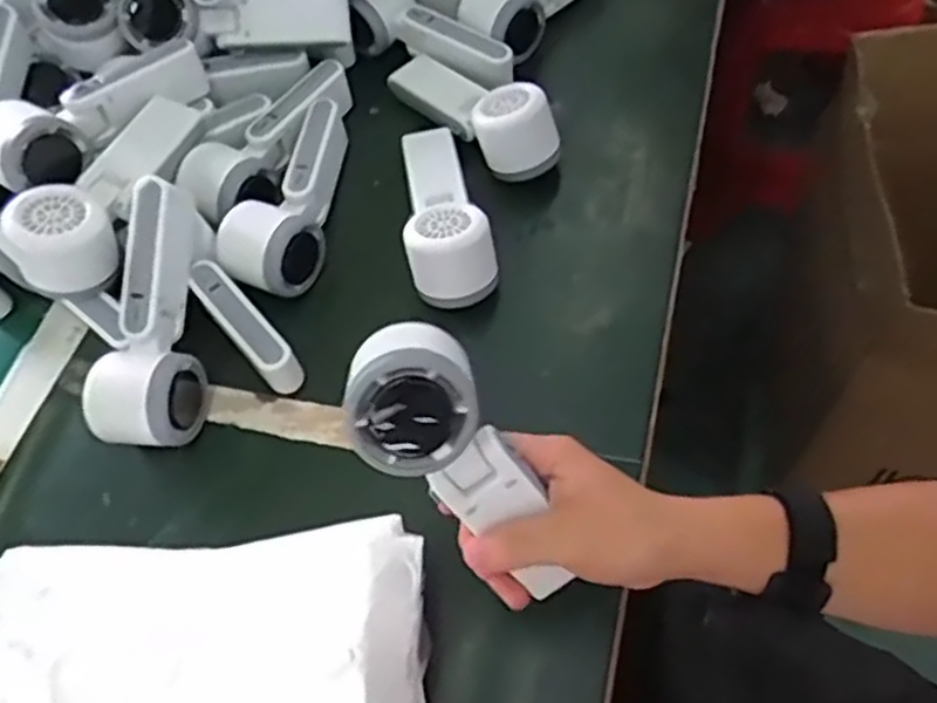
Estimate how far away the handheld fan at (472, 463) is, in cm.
38.5
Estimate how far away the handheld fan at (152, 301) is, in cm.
52.1
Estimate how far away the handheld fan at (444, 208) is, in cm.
58.0
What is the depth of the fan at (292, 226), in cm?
59.3
